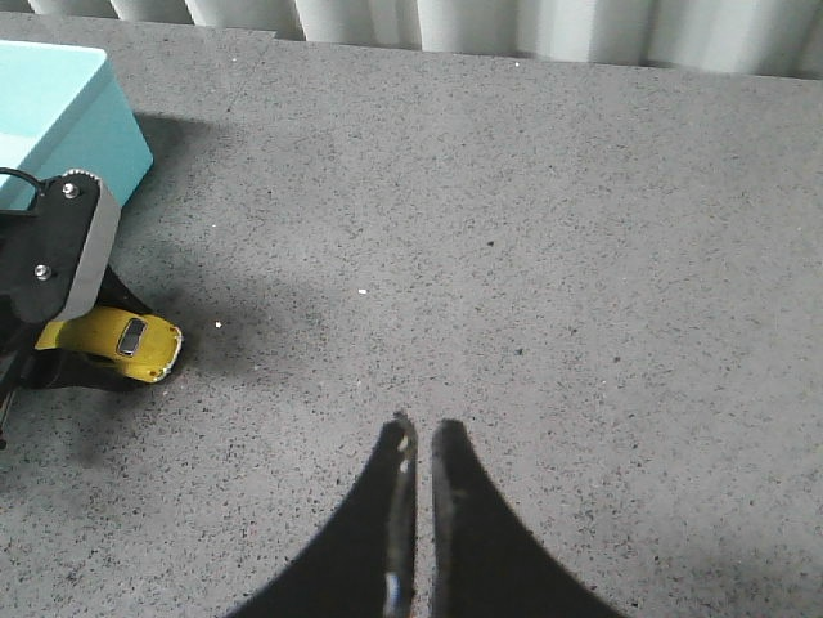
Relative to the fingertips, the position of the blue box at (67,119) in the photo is higher.
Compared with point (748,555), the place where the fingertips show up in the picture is higher.
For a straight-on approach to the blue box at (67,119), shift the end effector 24cm left and 3cm up.
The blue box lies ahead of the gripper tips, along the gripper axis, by 36cm.
